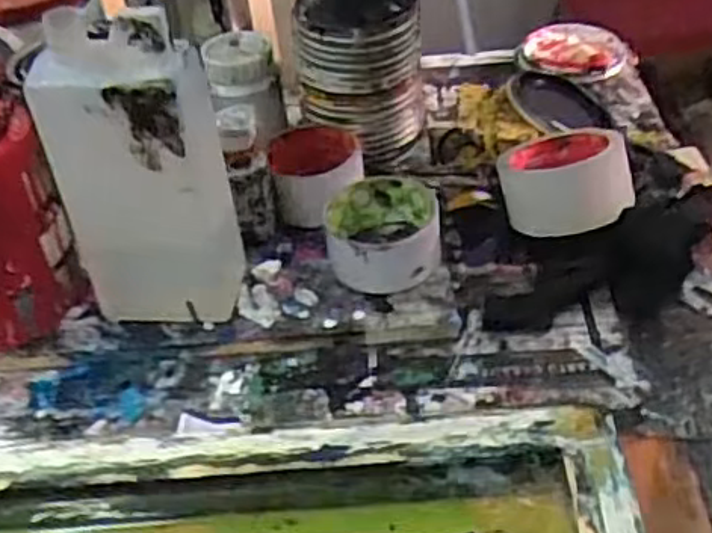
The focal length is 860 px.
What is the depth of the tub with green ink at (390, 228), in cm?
64.6
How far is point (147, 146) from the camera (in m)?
0.537
